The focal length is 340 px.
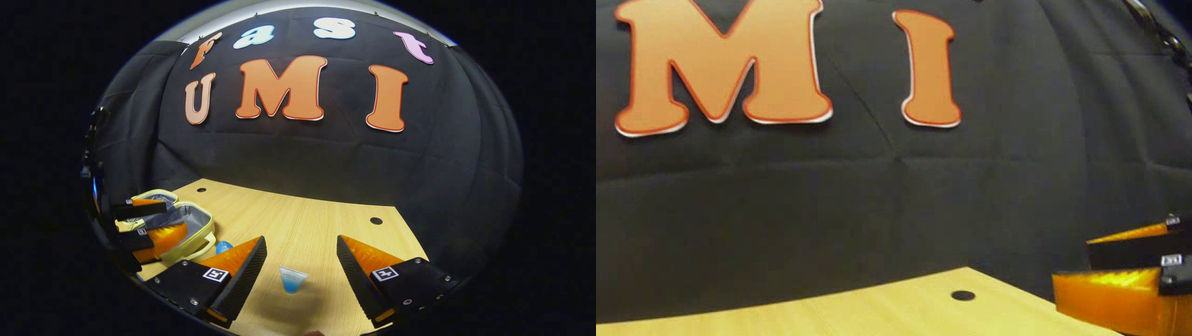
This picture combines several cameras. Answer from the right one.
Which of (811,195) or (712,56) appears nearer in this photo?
(712,56)

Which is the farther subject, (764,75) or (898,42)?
(898,42)

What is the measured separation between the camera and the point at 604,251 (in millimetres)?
429

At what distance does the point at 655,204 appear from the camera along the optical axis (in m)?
0.485

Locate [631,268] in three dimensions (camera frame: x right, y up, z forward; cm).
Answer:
(-49.1, -19.8, 46.0)

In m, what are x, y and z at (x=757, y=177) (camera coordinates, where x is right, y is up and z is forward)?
(-0.250, -0.015, 0.585)

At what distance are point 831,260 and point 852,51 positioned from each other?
19.97 inches

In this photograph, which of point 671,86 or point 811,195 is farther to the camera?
point 811,195

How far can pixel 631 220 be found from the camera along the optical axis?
46.0 cm

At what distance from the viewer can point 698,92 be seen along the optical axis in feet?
1.670

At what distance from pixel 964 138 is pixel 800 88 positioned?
41.9cm

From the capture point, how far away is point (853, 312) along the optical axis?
62.5 cm

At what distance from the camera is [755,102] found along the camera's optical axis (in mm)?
568

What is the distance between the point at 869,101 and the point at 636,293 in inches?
26.02

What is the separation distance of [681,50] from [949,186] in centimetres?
66.2

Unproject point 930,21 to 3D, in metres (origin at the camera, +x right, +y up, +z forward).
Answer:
(0.122, 0.405, 0.752)

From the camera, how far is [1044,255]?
1.116 metres

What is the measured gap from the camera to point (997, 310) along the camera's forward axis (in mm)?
655

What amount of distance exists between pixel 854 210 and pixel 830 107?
24.5cm

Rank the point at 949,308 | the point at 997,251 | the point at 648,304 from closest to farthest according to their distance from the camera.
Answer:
the point at 648,304
the point at 949,308
the point at 997,251

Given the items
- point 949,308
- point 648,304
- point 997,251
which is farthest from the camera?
point 997,251

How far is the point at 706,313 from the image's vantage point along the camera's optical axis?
0.549 m

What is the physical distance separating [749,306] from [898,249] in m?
0.374
